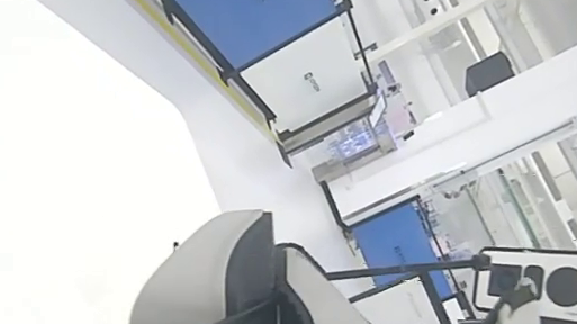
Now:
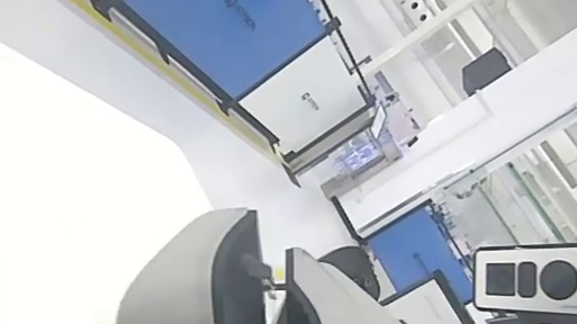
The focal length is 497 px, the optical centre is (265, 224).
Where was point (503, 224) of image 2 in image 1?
[485, 228]
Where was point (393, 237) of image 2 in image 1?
[376, 229]
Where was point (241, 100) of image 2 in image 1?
[242, 71]
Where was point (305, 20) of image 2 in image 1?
out of view
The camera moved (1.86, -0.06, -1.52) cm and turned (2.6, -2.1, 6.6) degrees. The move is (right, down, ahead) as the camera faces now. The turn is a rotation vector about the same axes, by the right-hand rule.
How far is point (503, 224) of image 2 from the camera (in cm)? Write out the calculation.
Same point in image 1: (485, 228)
Lens distortion: small
With the camera's turn undone = (485, 228) rotated by (-2.6, 2.1, -6.6) degrees = (507, 224)
Shift in x = 507 − 503 = 4 px, too small to triangulate
Depth ≈ 449.0 cm
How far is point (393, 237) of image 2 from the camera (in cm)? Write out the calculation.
Same point in image 1: (376, 229)
Lens distortion: small
With the camera's turn undone = (376, 229) rotated by (-2.6, 2.1, -6.6) degrees = (397, 238)
Shift in x = 397 − 393 = 4 px, too small to triangulate
Depth ≈ 401.3 cm
